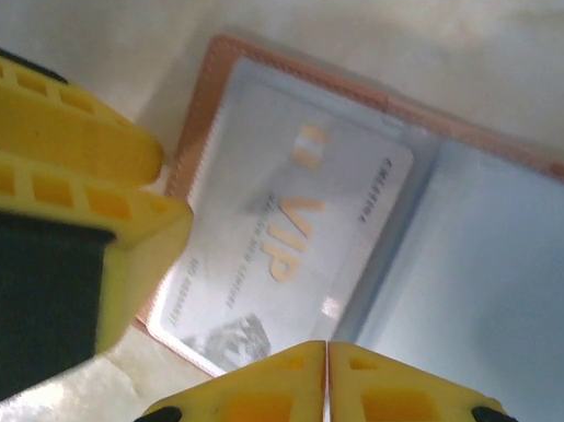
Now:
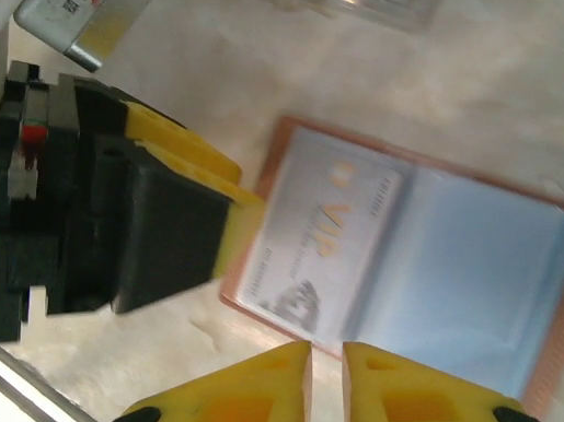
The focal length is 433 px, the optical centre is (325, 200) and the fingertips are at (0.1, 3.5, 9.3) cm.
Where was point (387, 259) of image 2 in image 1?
[381, 290]
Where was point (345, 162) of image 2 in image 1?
[318, 125]
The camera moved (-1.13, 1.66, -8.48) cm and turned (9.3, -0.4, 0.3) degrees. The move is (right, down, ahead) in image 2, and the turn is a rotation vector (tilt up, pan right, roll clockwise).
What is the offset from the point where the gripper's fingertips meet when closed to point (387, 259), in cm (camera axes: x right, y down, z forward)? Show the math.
In image 1: (381, 290)
Lens distortion: small
Without the rotation = (381, 290) rotated by (-9.3, 0.4, -0.3) degrees = (388, 366)
Parallax in y = 366 - 259 = 107 px
Pixels from centre = 366 - 200 = 166 px
Depth = (focal length * move down - pixels from centre * move ahead) / parallax = (433 * 1.66 - 166 * (-8.48)) / 107 = (718.78 - (-1407.68)) / 107 = 2126.46 / 107 = 19.9 cm
Right of the camera = (x - centre x) * depth / focal length = (387 - 325) * 19.9 / 433 = 2.8 cm
Down from the camera = (y - centre y) * depth / focal length = (259 - 200) * 19.9 / 433 = 2.7 cm
Offset = (right, down, depth) - fingertips = (2.8, 2.7, 19.9) - (0.1, 3.5, 9.3) = (2.7, -0.8, 10.6) cm
If I closed now, would that point be between the fingertips? no
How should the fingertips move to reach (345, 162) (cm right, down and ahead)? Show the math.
In image 1: (318, 125)
Lens distortion: small
Without the rotation = (318, 125) rotated by (-9.3, 0.4, -0.3) degrees = (321, 196)
Parallax in y = 196 - 162 = 34 px
Pixels from centre = 196 - 200 = -4 px
Depth = (focal length * move down - pixels from centre * move ahead) / parallax = (433 * 1.66 - (-4) * (-8.48)) / 34 = (718.78 - 33.92) / 34 = 684.86 / 34 = 20.1 cm
Right of the camera = (x - centre x) * depth / focal length = (345 - 325) * 20.1 / 433 = 0.9 cm
Down from the camera = (y - centre y) * depth / focal length = (162 - 200) * 20.1 / 433 = -1.8 cm
Offset = (right, down, depth) - fingertips = (0.9, -1.8, 20.1) - (0.1, 3.5, 9.3) = (0.8, -5.3, 10.8) cm
If I closed now, would that point be between the fingertips? no
